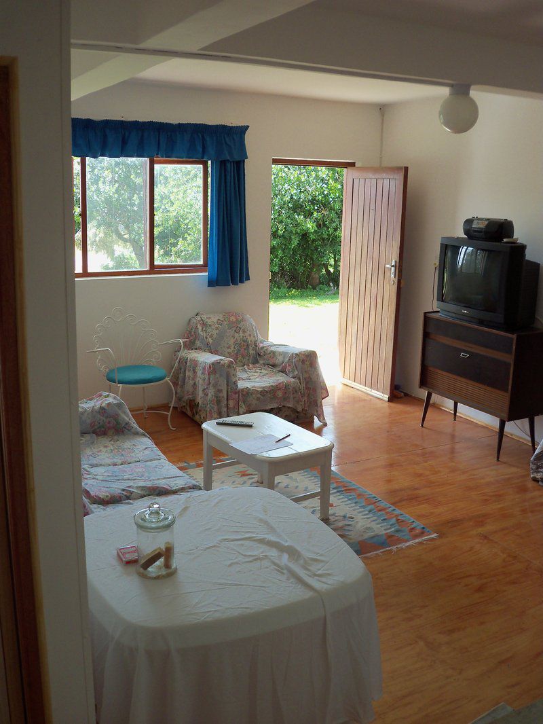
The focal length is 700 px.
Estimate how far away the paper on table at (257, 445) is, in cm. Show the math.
Endpoints: (233, 448), (289, 434)
Actual size ≈ 31.5 cm
Apparent size = √((289 - 233)² + (448 - 434)²) = 58 px
Distance = focal length · actual size / apparent size = 700 · 31.5 / 58 = 380.2 cm
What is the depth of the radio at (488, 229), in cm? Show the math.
Endpoints: (462, 227), (514, 231)
Actual size ≈ 36.6 cm
Apparent size = √((514 - 462)² + (231 - 227)²) = 52 px
Distance = focal length · actual size / apparent size = 700 · 36.6 / 52 = 492.7 cm
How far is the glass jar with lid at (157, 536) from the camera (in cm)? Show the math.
Endpoints: (154, 502), (155, 579)
Actual size ≈ 24.5 cm
Apparent size = √((155 - 154)² + (579 - 502)²) = 77 px
Distance = focal length · actual size / apparent size = 700 · 24.5 / 77 = 222.7 cm
